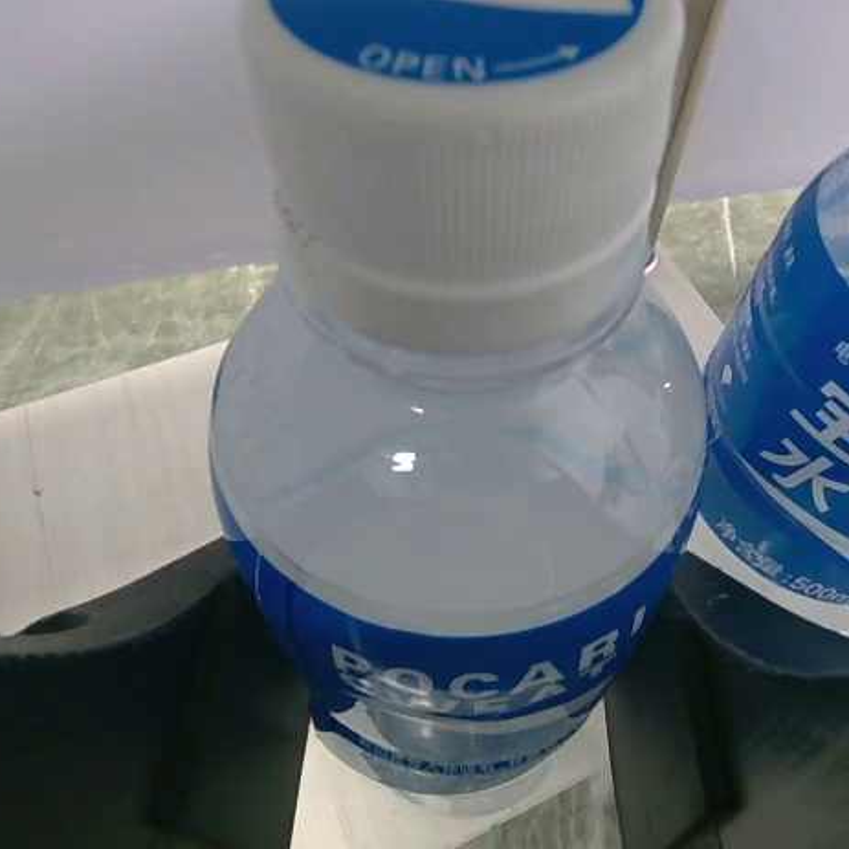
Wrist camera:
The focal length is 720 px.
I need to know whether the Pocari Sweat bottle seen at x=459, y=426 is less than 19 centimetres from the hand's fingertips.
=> yes
